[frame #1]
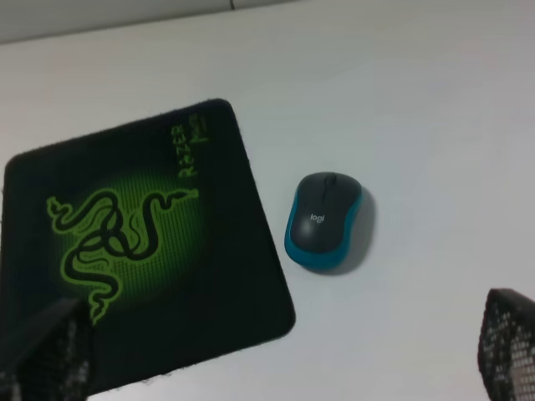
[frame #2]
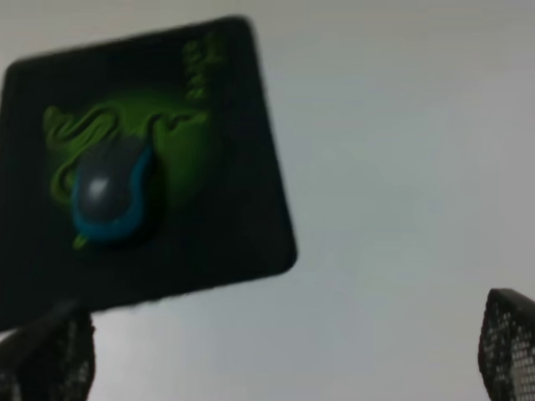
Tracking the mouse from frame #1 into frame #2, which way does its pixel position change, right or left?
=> Left.
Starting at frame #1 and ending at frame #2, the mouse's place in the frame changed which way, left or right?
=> Left.
